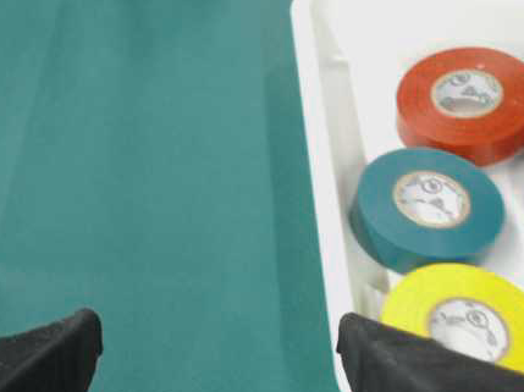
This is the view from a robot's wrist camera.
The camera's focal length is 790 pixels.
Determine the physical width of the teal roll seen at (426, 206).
7.4 cm
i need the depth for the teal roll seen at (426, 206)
38.4 cm
